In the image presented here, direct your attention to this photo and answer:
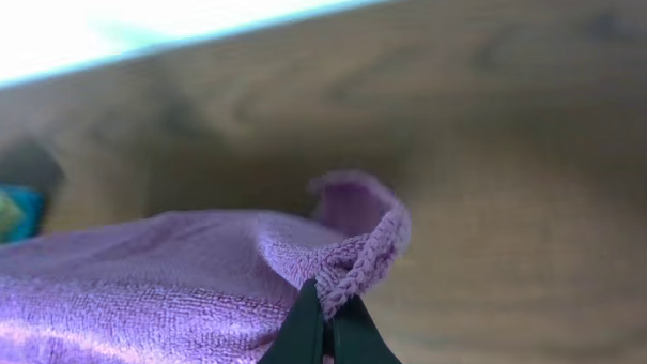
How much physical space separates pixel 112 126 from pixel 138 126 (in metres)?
0.040

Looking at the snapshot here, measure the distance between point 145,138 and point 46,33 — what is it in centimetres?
19.7

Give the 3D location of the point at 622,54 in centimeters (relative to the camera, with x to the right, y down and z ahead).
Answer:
(24.3, -10.4, 27.8)

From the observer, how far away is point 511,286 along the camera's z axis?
25.8cm

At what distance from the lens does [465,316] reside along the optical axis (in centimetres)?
26.1

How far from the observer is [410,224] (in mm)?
290

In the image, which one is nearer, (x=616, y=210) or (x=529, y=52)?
(x=616, y=210)

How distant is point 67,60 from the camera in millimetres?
463

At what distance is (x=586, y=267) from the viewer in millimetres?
247

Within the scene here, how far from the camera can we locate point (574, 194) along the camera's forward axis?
0.261m

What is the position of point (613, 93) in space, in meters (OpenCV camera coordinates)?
(0.230, -0.070, 0.272)

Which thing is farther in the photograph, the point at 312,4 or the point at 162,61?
the point at 162,61

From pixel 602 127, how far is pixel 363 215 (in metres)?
0.200

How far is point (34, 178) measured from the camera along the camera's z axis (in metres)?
0.433

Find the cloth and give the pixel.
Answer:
(199,286)

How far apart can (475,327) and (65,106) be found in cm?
53.7

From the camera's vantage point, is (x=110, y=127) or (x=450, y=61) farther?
(x=110, y=127)

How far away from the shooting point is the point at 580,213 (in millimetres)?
257
